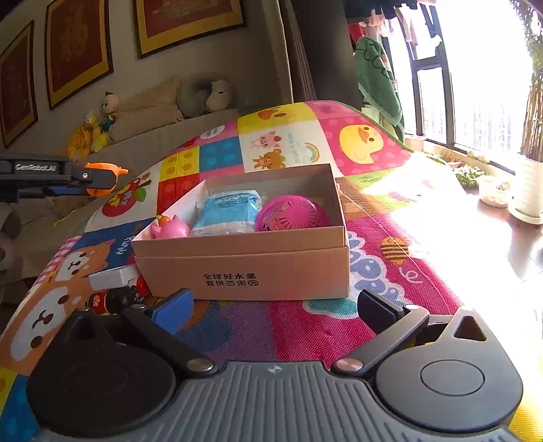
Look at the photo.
Prompt: I'd like the distance from the camera to the red cap at (142, 287).
Response: About 23.7 centimeters from the camera.

Prompt: whats closer to the camera the blue-white packet at (229, 213) or the white block at (114, 275)
Response: The white block, it seems.

Prompt: Estimate the camera's range to the pink pig toy at (170, 230).
Response: That's 24.6 centimeters.

Prompt: I need to know which is nearer the camera, the box at (244, 269) or the spot at pixel (411, 402).
Response: The spot at pixel (411, 402) is closer to the camera.

Prompt: I'm wondering how far the pink pig toy at (170, 230) is from the mat at (305, 326).
Response: They're about 16.4 centimeters apart.

Prompt: Estimate the real-world distance between the blue-white packet at (229, 213) and the box at (244, 269).
Response: Estimated: 8.8 centimeters.

